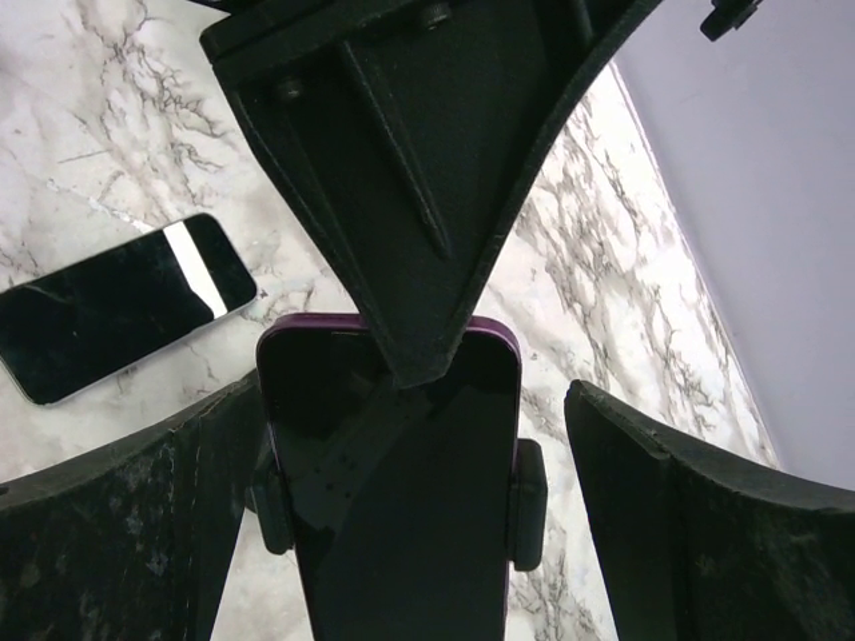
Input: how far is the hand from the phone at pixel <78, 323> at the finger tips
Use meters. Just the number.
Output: 0.259
